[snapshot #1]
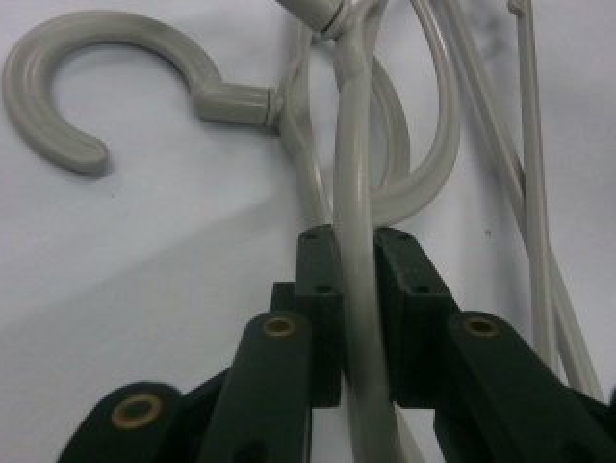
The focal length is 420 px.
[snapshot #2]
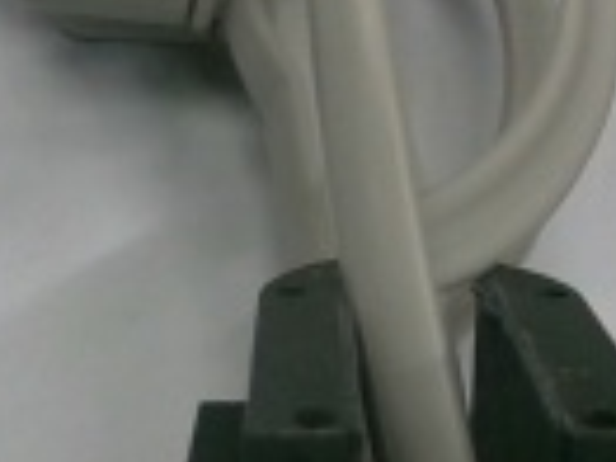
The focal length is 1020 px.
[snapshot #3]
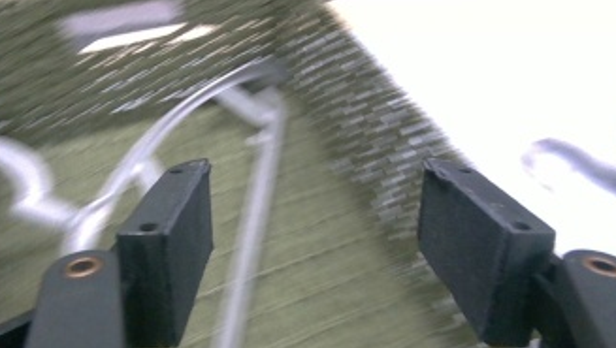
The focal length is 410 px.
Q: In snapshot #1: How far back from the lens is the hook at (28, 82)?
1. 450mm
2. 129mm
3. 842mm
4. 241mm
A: 2. 129mm
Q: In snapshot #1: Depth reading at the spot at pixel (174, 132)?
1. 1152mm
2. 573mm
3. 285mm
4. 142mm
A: 4. 142mm
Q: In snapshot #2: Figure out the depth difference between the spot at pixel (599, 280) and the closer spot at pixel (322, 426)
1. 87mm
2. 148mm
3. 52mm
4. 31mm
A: 1. 87mm
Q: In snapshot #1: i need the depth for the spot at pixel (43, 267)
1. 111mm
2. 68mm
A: 1. 111mm
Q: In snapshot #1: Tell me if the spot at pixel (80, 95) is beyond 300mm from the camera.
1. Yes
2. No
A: 2. No
